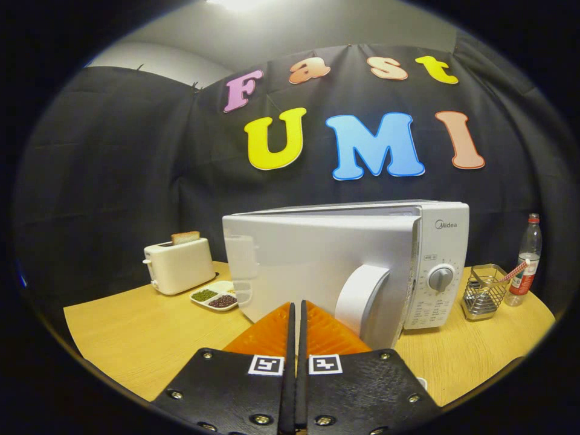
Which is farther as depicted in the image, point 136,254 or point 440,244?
point 136,254

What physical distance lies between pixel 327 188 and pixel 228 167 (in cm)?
48.7

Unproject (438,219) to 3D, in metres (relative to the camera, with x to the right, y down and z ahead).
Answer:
(0.193, 0.000, 0.205)

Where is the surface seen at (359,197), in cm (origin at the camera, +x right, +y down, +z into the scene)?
(24.8, -8.5, 67.4)

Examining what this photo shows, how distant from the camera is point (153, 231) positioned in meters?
0.840

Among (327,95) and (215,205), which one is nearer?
(327,95)

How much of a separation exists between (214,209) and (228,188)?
0.460 ft

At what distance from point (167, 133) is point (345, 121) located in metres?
0.975

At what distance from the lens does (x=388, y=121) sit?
0.612 meters

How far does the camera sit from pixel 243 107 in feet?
2.862

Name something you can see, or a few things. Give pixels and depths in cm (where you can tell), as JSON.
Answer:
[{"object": "toaster", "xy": [178, 266], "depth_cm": 50.4}, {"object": "divided dish", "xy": [214, 296], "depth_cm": 45.8}, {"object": "wooden table", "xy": [151, 338]}, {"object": "microwave", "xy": [423, 266], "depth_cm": 21.9}, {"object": "curved handle", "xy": [359, 296]}]

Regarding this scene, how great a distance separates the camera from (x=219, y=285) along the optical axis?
0.535 metres

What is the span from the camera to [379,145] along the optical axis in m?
0.634

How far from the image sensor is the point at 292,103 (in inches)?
30.21

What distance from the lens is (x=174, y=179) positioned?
0.966 metres

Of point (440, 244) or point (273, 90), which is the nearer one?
point (440, 244)

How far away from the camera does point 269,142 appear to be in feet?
2.651

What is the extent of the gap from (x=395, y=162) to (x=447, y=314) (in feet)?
1.952
